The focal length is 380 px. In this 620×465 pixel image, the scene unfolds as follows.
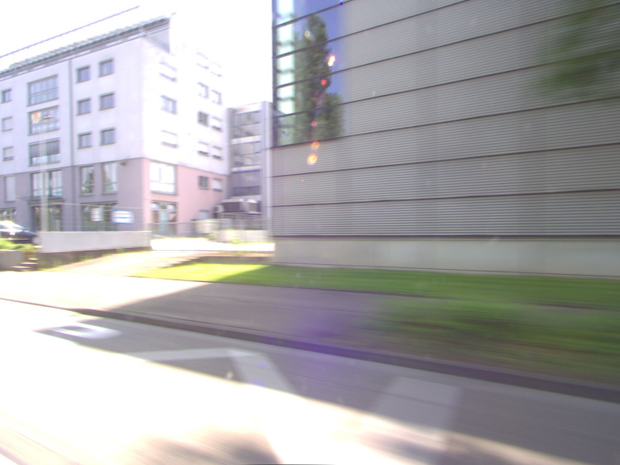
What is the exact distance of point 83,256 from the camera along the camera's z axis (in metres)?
17.3

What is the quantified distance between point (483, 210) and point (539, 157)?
1872mm

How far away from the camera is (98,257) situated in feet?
59.3

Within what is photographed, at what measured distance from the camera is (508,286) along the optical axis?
355 inches

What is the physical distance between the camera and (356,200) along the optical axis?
43.1 ft

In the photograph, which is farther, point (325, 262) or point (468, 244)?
point (325, 262)

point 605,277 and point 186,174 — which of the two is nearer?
point 605,277

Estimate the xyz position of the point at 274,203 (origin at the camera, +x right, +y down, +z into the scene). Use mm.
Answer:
(-1411, -1071, 14643)

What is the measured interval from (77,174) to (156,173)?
8.23 m

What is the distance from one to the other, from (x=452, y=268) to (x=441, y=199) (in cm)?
204

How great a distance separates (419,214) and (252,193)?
3116 centimetres

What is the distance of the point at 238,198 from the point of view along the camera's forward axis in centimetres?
4090

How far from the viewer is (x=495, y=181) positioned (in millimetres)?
11198

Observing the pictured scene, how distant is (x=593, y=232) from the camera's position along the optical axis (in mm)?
10189

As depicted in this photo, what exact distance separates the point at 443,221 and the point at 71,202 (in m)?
35.2

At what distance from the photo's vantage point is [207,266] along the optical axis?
1466 cm

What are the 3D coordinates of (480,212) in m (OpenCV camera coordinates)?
(4.91, -0.54, 11.38)

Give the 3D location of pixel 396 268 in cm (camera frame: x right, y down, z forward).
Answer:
(279, 114, 1255)

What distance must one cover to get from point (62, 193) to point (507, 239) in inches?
1503

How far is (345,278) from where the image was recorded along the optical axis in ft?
36.1

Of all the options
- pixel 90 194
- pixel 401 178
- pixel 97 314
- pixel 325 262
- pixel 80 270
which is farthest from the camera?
pixel 90 194

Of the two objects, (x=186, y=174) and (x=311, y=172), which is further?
(x=186, y=174)

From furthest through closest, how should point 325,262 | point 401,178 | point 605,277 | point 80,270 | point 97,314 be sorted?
point 80,270 > point 325,262 > point 401,178 > point 605,277 > point 97,314
